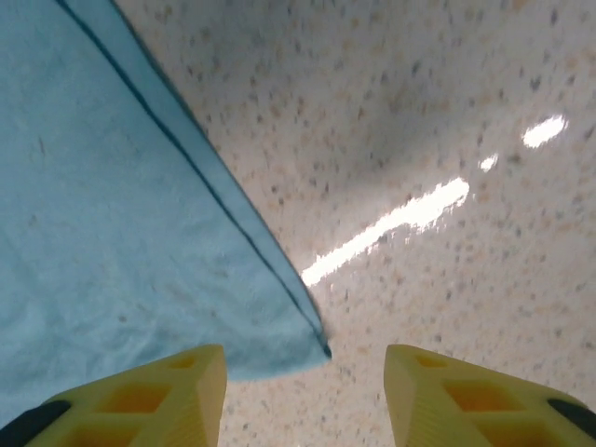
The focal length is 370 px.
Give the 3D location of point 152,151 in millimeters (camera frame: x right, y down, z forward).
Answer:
(-53, -27, 131)

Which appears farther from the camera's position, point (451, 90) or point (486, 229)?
point (486, 229)

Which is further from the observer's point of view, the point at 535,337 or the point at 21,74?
the point at 535,337

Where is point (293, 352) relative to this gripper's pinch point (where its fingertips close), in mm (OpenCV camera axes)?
(-4, 25, 80)

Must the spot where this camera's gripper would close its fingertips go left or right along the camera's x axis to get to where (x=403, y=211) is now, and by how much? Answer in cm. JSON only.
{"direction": "right", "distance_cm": 3.6}

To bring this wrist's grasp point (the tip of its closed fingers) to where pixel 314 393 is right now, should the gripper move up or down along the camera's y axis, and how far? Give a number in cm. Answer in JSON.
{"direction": "down", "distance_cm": 5.1}

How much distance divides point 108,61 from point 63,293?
11.5cm

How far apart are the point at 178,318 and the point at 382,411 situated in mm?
113

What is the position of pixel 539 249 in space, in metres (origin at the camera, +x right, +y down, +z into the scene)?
(0.087, 0.008, 0.130)

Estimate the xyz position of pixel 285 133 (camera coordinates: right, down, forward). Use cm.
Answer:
(-0.5, -3.1, 12.1)

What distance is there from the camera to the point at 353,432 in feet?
0.652

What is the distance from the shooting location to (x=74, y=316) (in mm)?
180

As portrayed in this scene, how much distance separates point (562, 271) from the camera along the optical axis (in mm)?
133

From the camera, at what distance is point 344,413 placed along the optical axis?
0.629 ft

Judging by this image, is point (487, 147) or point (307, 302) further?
point (307, 302)

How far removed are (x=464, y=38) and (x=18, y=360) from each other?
26.5 cm

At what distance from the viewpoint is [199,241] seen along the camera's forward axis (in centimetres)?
14.8

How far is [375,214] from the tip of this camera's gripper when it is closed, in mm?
61

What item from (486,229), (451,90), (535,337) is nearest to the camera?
(451,90)

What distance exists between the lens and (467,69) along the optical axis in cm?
10.5

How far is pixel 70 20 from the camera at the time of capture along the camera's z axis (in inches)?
4.41

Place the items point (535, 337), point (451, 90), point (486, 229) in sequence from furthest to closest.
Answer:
point (535, 337)
point (486, 229)
point (451, 90)

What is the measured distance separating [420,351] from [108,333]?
161mm

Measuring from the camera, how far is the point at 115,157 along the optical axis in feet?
0.439

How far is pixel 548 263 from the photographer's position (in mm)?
132

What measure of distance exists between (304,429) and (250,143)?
164 mm
